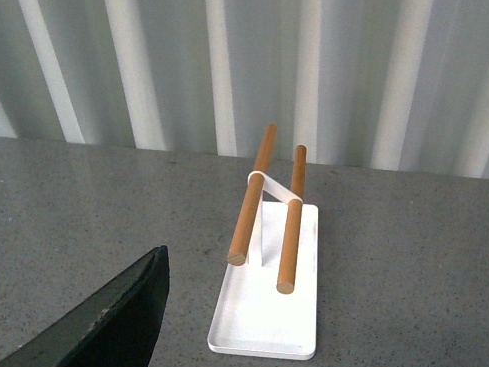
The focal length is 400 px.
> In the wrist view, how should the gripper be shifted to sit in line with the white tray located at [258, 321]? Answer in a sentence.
The planar move that aligns the end effector with the white tray located at [258, 321] is 45 millimetres left and 270 millimetres down.
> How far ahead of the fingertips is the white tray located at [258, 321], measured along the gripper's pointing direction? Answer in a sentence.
The gripper's remaining advance to be level with the white tray located at [258, 321] is 212 millimetres.
